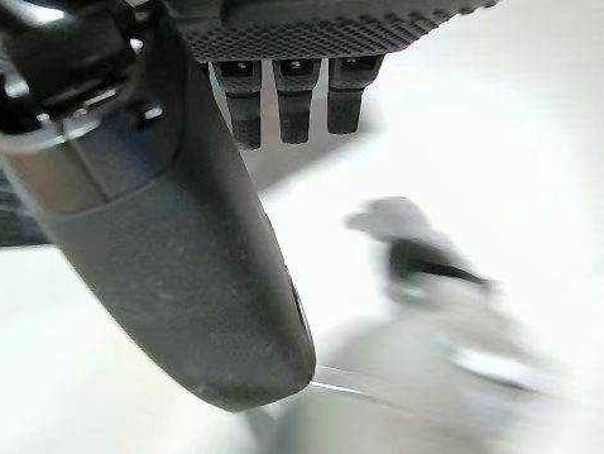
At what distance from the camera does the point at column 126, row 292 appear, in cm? Close to 6.5 cm.
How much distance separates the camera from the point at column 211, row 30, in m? Roughly 0.072 m from the viewpoint.
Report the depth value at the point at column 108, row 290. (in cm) Depth: 6.5 cm.
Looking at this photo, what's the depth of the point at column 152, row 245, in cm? It's about 6.0 cm away.
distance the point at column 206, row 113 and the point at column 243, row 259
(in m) Straight line: 0.028 m.
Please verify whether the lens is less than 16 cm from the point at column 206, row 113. Yes
